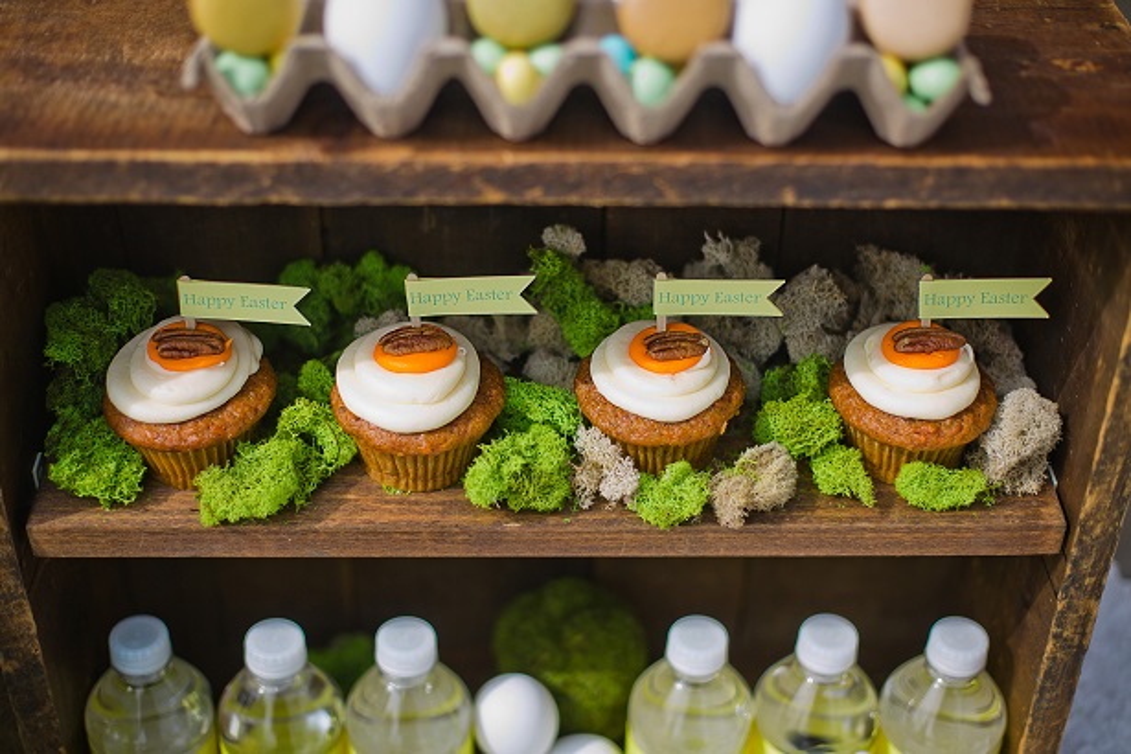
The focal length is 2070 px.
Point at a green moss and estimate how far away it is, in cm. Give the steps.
Position in the image: (276, 468)
Edges: (201, 515), (339, 427)
Size in the image = √((339 − 201)² + (515 − 427)²) = 164 px
Real size ≈ 7.2 cm
Distance = focal length × real size ÷ size in the image = 2070 × 7.2 ÷ 164 = 90.9 cm
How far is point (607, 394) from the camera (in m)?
0.906
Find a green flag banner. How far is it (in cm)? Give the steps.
Position in the image: (241, 302)
Edges: (177, 297), (306, 319)
Size in the image = √((306 − 177)² + (319 − 297)²) = 131 px
Real size ≈ 5.6 cm
Distance = focal length × real size ÷ size in the image = 2070 × 5.6 ÷ 131 = 88.5 cm
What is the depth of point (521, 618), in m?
1.090
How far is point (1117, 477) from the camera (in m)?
0.877
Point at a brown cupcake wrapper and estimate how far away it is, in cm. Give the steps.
Position in the image: (898, 455)
Edges: (848, 440), (960, 462)
Size in the image = √((960 − 848)² + (462 − 440)²) = 114 px
Real size ≈ 5.1 cm
Distance = focal length × real size ÷ size in the image = 2070 × 5.1 ÷ 114 = 92.6 cm
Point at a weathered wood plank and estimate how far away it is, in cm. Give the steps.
Position in the image: (536, 537)
Edges: (28, 523), (1058, 530)
Size in the image = √((1058 − 28)² + (530 − 523)²) = 1030 px
Real size ≈ 45.2 cm
Distance = focal length × real size ÷ size in the image = 2070 × 45.2 ÷ 1030 = 90.8 cm
